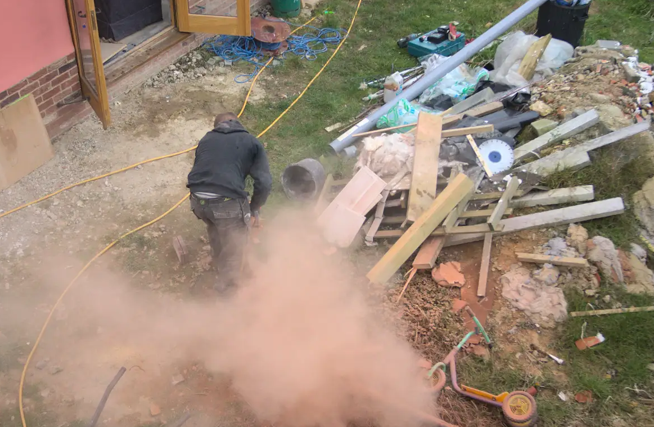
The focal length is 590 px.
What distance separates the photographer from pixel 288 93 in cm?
785

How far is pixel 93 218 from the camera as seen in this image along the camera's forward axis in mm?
5850

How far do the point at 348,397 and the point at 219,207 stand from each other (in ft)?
5.81

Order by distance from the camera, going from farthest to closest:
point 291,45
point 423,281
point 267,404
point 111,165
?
point 291,45 → point 111,165 → point 423,281 → point 267,404

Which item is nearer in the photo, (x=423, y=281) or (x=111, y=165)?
(x=423, y=281)

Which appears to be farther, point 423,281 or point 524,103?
point 524,103

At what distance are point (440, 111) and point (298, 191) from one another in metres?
2.15

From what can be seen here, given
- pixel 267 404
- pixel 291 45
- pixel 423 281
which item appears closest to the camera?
pixel 267 404

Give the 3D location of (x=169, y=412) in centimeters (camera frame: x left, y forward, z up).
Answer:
(116, 431, -146)

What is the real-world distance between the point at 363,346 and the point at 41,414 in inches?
97.3

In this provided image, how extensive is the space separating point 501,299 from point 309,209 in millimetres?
2033

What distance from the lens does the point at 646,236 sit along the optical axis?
563 centimetres

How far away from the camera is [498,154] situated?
608 cm

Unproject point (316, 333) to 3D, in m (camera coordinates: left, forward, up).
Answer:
(0.08, 4.83, -0.98)

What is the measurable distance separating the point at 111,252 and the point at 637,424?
461 centimetres

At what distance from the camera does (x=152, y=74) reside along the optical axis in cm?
785

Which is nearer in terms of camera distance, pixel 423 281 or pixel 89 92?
pixel 423 281

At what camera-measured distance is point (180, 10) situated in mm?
7978

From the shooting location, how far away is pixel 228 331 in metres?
4.85

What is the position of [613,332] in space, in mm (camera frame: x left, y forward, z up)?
(-2348, 4922, -975)

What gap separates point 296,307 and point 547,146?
3183 millimetres

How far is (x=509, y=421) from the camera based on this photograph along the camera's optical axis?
4.31 m

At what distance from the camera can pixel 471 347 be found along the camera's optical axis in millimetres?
4863
